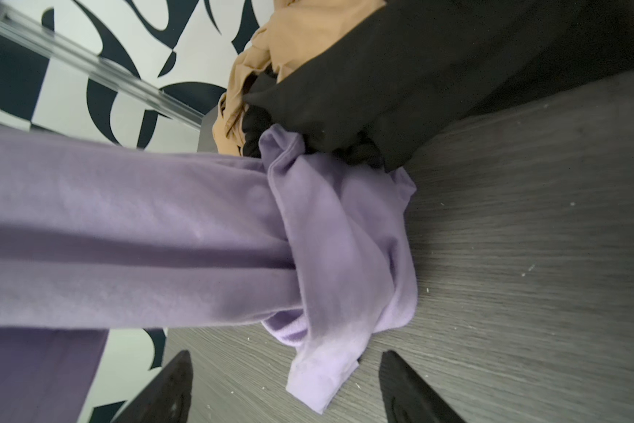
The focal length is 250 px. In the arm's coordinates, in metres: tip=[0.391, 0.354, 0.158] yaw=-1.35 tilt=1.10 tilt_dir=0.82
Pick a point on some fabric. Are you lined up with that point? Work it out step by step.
Fabric: pixel (409, 70)
Spot straight below the gripper: (427, 340)
Gap right in the image ≈ 0.050 m (as if seen from straight overhead; perspective puts the point's pixel left of the landing spot)
Gap up in the image ≈ 0.135 m
Image right, in the arm's axes = (cos(yaw), sin(yaw)) = (cos(-1.35), sin(-1.35)) = (0.219, -0.976)
Image up, in the arm's axes = (-sin(yaw), cos(yaw)) = (0.976, 0.219)
Move = gap right · image right + gap up · image up = 0.050 · (0.219, -0.976) + 0.135 · (0.976, 0.219) = (0.143, -0.019) m
New position = tip + move = (0.391, 0.354) + (0.143, -0.019) = (0.534, 0.335) m
Length of the move = √(0.143² + (-0.019)²) = 0.144 m
Lined up (within 0.02 m)? 0.144 ≥ 0.02, so no
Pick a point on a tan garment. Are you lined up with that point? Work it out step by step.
Tan garment: pixel (307, 25)
Spot straight below the gripper: (427, 340)
Gap right in the image ≈ -0.011 m
Gap up in the image ≈ 0.228 m
Image right, in the arm's axes = (cos(yaw), sin(yaw)) = (cos(-1.35), sin(-1.35)) = (0.219, -0.976)
Image up, in the arm's axes = (-sin(yaw), cos(yaw)) = (0.976, 0.219)
Move = gap right · image right + gap up · image up = -0.011 · (0.219, -0.976) + 0.228 · (0.976, 0.219) = (0.220, 0.061) m
New position = tip + move = (0.391, 0.354) + (0.220, 0.061) = (0.611, 0.415) m
Length of the move = √(0.220² + 0.061²) = 0.228 m
Lined up (within 0.02 m)? 0.228 ≥ 0.02, so no
